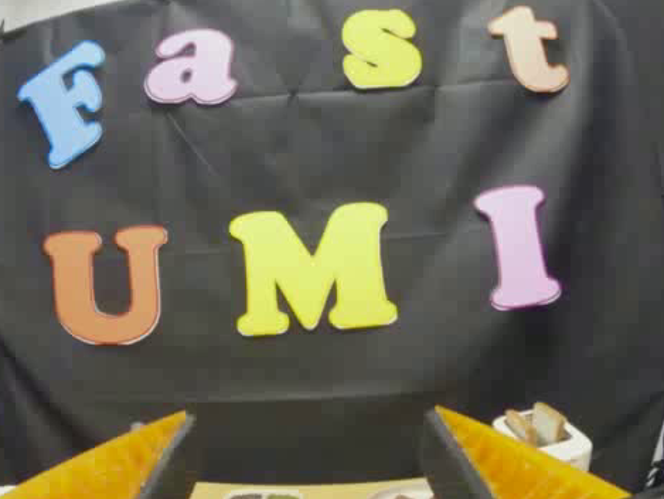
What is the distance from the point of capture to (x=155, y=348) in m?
0.953

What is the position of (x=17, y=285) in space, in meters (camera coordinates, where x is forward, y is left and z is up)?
(0.897, 0.751, -0.102)

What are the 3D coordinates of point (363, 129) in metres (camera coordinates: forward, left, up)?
(1.017, -0.075, 0.314)

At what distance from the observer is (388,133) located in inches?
40.04

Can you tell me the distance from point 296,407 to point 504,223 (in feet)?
2.165

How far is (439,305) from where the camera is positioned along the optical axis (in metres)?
0.971

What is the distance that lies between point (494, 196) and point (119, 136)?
2.962ft

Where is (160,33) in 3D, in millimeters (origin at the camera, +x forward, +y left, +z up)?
(1018, 448, 653)

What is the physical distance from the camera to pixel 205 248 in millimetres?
987

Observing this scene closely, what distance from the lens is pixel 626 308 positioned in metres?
0.934

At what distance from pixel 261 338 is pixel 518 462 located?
902 millimetres

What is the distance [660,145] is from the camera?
93.9cm

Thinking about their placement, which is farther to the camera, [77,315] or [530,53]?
[530,53]

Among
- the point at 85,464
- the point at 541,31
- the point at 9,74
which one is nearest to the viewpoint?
the point at 85,464

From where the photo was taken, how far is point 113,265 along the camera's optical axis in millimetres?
956

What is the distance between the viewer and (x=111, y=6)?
0.994 meters

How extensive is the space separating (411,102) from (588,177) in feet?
1.604

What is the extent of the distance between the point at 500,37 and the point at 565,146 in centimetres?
38.6

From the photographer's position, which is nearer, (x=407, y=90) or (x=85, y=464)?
(x=85, y=464)

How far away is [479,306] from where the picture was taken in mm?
964

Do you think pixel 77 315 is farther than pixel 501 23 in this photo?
No

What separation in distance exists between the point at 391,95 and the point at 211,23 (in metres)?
0.527

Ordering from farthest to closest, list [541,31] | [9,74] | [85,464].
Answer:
[541,31] → [9,74] → [85,464]
